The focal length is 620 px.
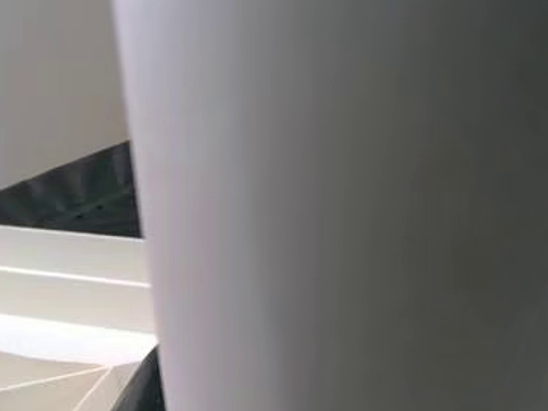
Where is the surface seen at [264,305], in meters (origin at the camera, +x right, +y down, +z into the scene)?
(-0.001, 0.008, 0.049)

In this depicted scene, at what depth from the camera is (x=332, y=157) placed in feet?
0.14

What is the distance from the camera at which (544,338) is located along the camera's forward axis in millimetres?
46

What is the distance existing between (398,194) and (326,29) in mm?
12

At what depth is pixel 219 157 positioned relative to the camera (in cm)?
4.8

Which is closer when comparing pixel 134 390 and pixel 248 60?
pixel 248 60

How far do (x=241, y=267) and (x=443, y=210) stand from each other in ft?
0.05

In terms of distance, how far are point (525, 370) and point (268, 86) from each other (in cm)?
3.0

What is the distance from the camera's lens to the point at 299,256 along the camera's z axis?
4.7 cm

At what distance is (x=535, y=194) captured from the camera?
4.3 cm

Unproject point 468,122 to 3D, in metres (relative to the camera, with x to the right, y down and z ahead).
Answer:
(0.013, -0.006, 0.042)

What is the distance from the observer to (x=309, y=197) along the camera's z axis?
0.149 feet

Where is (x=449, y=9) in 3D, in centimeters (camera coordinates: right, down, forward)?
(1.1, -1.3, 4.0)

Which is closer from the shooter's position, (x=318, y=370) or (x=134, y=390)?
(x=318, y=370)

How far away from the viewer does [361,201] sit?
45mm

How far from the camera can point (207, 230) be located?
1.98 inches

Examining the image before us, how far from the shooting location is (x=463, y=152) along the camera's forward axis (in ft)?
0.14
